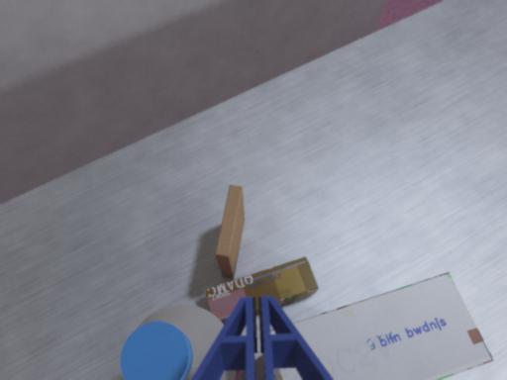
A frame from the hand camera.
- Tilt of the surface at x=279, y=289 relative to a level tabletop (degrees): 0 degrees
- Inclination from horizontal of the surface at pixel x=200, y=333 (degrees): 65 degrees
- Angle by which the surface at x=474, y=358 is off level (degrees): 0 degrees
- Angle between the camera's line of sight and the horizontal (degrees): 66 degrees
